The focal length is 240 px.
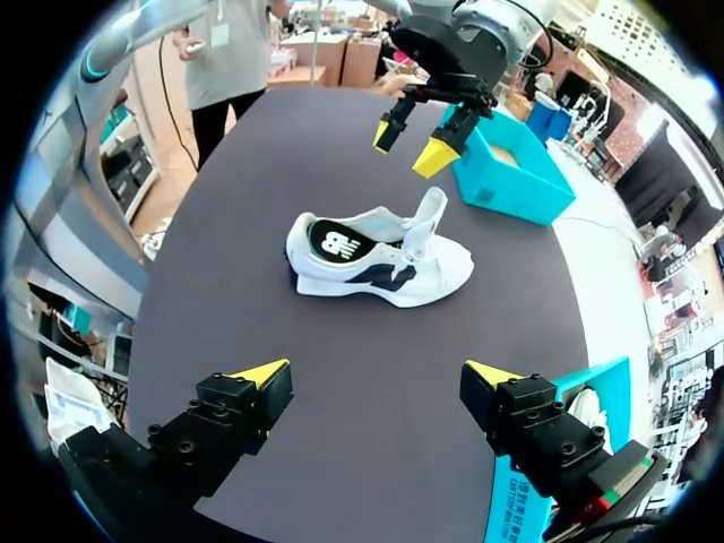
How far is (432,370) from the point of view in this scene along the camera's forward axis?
335 mm

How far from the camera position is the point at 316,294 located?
34.6 cm

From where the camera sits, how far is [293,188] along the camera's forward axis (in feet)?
1.431

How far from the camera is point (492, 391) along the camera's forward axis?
7.9 cm

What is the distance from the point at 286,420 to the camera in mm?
267

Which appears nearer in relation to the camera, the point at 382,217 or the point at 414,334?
the point at 382,217

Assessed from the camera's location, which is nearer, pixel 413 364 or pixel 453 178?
pixel 413 364

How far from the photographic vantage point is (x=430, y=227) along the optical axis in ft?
0.805

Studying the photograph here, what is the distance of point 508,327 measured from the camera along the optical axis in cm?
38.9

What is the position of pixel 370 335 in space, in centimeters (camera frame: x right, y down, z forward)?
(-1.0, 8.4, 34.2)

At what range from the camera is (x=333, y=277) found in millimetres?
305

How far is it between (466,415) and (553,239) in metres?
0.540

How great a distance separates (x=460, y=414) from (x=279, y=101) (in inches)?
39.24

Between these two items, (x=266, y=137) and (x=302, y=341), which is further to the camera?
(x=266, y=137)

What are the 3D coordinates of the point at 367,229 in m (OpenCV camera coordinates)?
(-0.014, -0.069, 0.330)

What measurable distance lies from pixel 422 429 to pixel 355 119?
2.524 feet

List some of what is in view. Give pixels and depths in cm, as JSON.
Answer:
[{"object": "shoe", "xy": [373, 258], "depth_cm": 28.4}]

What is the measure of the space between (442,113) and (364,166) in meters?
0.535
